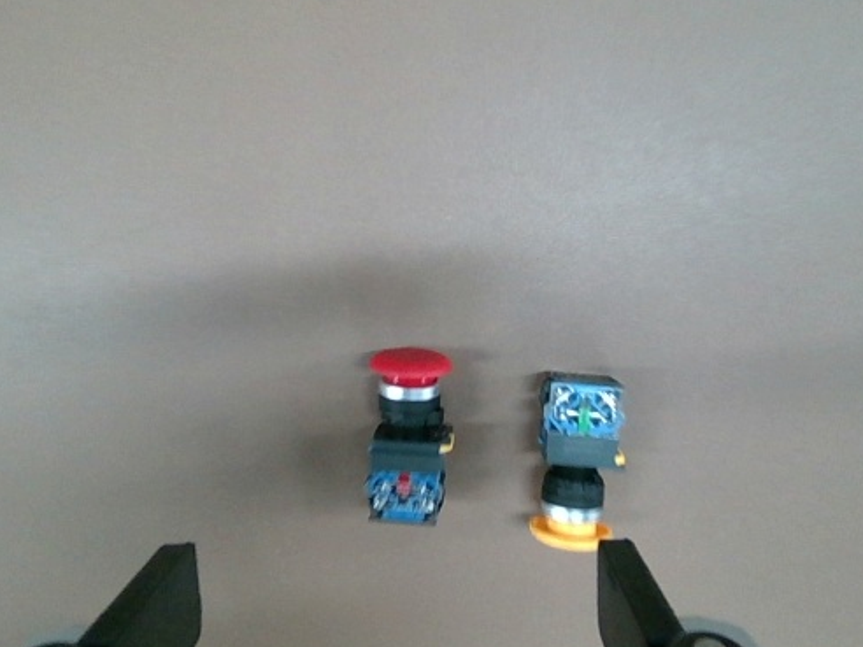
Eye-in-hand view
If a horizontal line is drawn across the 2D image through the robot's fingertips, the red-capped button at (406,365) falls above it.
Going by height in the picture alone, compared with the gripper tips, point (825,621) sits lower.
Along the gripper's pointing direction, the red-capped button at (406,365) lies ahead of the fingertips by 15 cm.
